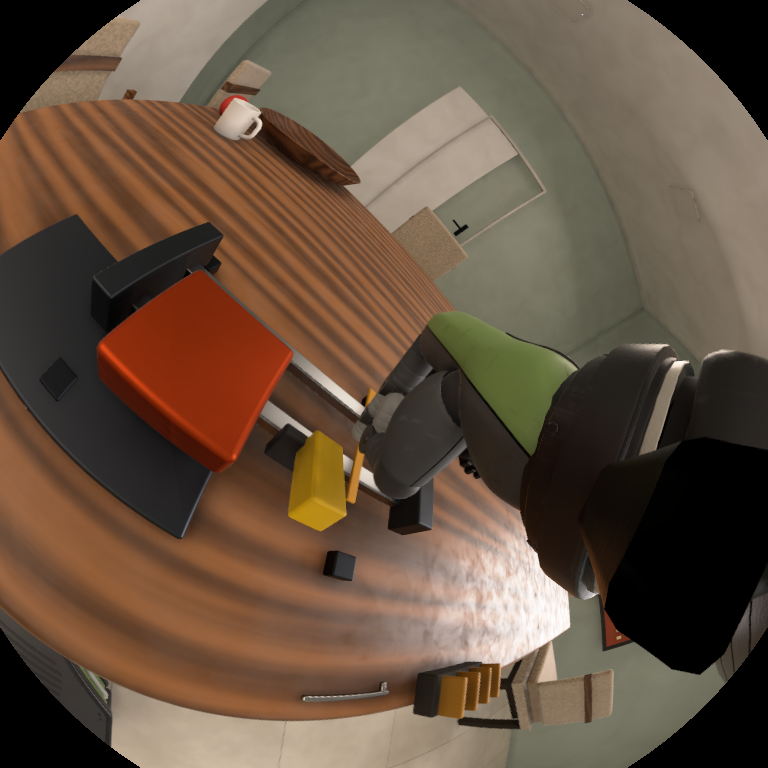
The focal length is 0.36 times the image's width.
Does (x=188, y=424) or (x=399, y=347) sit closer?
(x=188, y=424)

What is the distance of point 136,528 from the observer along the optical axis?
9.5 centimetres

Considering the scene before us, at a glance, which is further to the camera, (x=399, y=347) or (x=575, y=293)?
(x=575, y=293)

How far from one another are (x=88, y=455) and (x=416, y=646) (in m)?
0.317

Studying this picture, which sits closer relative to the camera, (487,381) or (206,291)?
(487,381)

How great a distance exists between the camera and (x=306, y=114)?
1.845 meters

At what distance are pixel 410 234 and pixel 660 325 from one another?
3707mm

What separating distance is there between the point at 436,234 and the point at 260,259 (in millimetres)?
1545

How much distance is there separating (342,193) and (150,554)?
97.6cm

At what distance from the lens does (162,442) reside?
0.413ft

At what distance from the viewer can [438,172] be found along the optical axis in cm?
216.1

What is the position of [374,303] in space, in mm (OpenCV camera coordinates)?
(-17, -147, 487)

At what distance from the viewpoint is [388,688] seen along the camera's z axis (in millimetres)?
136

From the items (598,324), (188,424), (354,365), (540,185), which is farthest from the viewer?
(598,324)

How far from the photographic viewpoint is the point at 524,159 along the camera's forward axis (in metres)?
1.875

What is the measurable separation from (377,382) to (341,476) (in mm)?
231

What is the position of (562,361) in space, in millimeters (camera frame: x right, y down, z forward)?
(50, -6, 66)

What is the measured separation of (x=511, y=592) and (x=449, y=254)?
69.10 inches

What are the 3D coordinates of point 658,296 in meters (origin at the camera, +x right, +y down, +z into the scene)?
(3.503, -1.117, 2.103)

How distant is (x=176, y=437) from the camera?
4.07 inches

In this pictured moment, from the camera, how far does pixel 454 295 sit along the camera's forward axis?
3.179 m

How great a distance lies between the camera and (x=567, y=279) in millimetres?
2760

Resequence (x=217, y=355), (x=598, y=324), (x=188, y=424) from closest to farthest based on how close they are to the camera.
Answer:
(x=188, y=424) < (x=217, y=355) < (x=598, y=324)
